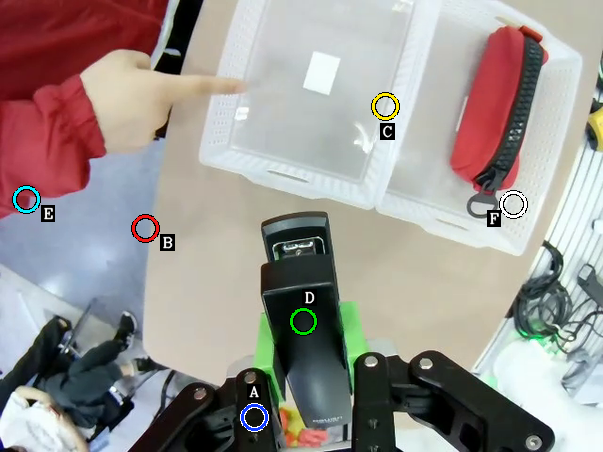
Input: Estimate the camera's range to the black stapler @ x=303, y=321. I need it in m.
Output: Around 0.116 metres.
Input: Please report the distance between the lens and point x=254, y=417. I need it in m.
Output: Around 0.084 metres.
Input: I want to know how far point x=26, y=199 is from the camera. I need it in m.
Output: Around 0.244 metres.
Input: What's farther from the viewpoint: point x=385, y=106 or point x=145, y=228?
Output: Point x=145, y=228.
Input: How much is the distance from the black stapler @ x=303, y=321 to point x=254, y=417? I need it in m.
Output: Around 0.040 metres.
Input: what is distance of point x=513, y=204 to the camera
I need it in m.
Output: Around 0.418 metres.
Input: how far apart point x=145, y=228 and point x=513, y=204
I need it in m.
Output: Around 1.445 metres.
